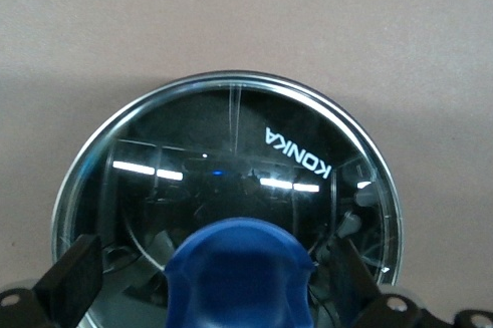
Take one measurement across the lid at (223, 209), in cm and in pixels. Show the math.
Physical size ≈ 16.8 cm
Edges: (55, 212), (399, 207)
Size in the image = √((399 − 55)² + (212 − 207)²) = 344 px
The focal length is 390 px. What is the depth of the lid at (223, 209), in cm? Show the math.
Depth = focal length × physical size / size in the image = 390 × 16.8 / 344 = 19.0 cm
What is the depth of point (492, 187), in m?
0.289
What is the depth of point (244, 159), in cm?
19.2
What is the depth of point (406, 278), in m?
0.291
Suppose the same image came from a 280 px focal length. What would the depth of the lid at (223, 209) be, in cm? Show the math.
Depth = focal length × physical size / size in the image = 280 × 16.8 / 344 = 13.7 cm
